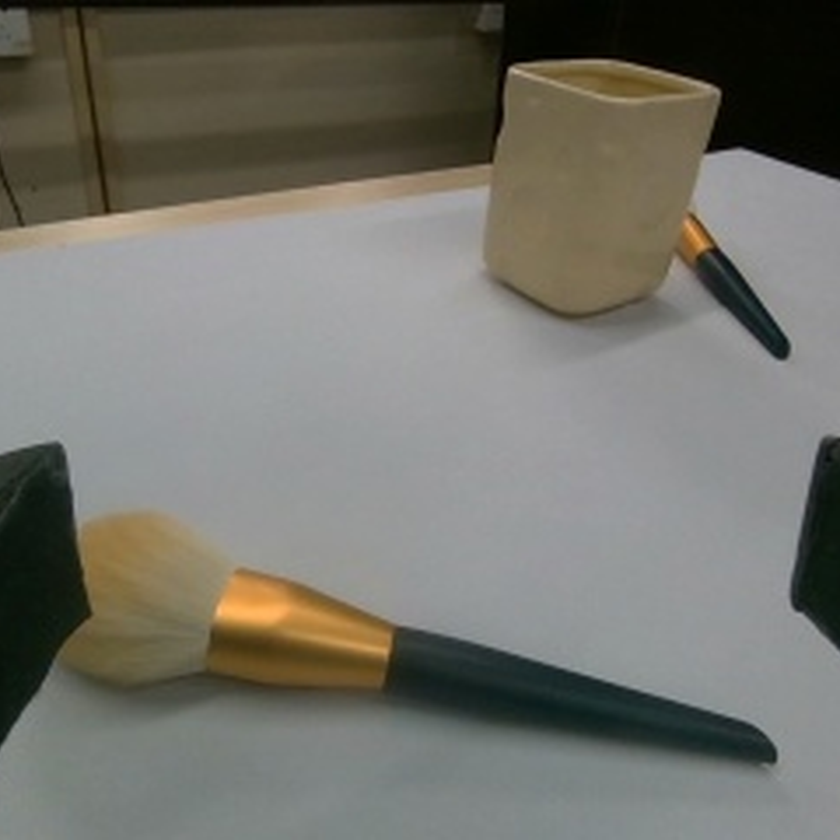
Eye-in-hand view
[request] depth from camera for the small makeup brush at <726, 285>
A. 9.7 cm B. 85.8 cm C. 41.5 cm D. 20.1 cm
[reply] C
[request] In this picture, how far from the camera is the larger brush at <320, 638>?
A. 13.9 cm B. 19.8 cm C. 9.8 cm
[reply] B
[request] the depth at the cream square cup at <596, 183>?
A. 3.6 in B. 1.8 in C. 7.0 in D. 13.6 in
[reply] D
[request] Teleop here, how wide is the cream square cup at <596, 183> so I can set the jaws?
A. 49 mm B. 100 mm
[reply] B
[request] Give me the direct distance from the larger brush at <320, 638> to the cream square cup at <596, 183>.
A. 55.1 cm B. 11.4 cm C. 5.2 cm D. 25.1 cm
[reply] D
